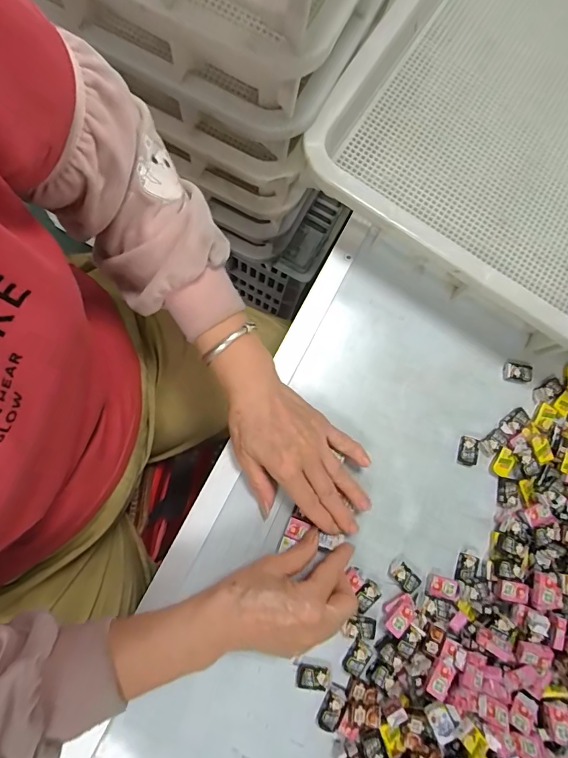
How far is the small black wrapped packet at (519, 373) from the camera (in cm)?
43.3
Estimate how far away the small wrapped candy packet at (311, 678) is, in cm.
35.8
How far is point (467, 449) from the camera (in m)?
0.408
